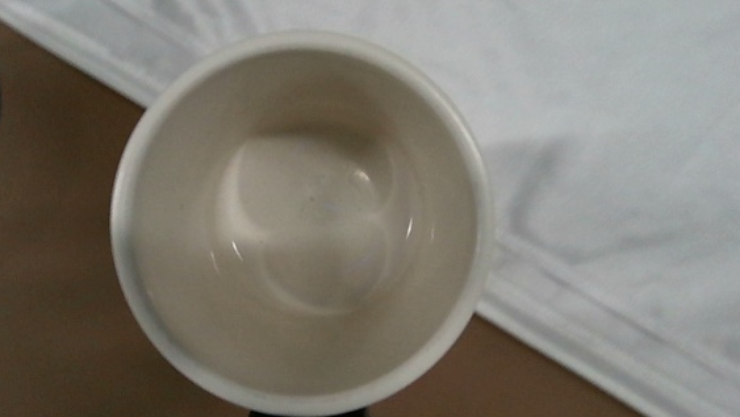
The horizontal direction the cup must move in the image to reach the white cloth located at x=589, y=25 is right.
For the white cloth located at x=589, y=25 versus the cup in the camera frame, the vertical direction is up.
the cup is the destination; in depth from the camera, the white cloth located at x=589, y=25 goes closer
